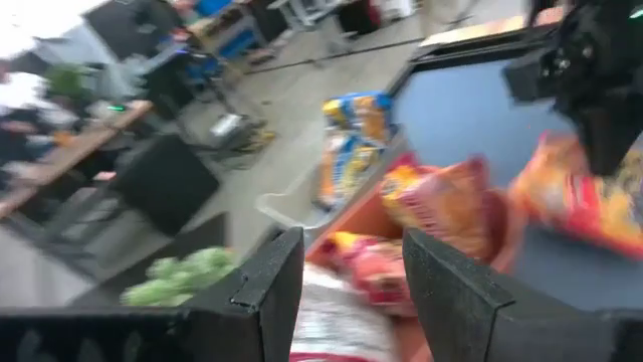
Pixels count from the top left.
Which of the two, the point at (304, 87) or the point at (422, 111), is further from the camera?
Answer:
The point at (304, 87)
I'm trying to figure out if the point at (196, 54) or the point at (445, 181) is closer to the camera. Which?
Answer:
The point at (445, 181)
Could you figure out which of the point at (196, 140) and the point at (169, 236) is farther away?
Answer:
The point at (196, 140)
